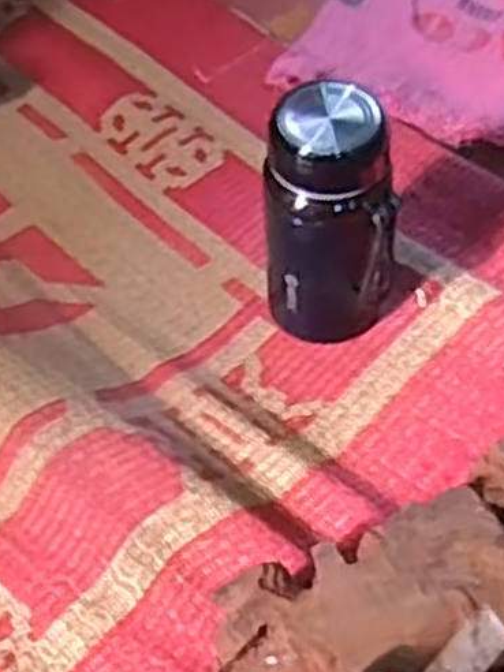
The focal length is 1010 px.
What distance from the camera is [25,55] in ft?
3.623

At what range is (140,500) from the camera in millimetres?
756

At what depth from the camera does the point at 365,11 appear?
3.642ft

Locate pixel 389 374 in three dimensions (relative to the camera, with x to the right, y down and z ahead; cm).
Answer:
(11.6, 3.3, 84.9)

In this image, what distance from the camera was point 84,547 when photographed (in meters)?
0.746

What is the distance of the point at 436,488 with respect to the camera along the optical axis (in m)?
0.785

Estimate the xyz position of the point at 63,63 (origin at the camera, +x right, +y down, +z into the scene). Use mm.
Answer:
(-198, -285, 1092)

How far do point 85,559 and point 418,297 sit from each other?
36.4 centimetres

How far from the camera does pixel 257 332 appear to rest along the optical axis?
0.878 m

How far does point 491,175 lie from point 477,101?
9.2cm

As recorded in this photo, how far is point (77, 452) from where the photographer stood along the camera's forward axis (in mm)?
771

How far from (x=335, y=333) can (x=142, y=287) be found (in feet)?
0.595

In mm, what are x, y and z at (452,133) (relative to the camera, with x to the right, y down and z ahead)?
(194, -195, 987)

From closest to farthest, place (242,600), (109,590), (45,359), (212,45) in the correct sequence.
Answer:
(242,600) → (109,590) → (45,359) → (212,45)

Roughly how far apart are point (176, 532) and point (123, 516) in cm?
4.3

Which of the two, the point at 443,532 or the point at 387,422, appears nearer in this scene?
the point at 443,532

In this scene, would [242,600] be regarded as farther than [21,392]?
No

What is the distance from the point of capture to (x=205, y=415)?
812 mm

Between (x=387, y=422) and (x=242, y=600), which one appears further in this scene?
(x=387, y=422)

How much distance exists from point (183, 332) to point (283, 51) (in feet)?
1.206

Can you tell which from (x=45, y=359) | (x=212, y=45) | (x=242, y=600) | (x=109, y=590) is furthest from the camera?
(x=212, y=45)

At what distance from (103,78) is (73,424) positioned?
0.446 metres

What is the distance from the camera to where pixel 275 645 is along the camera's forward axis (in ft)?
2.074
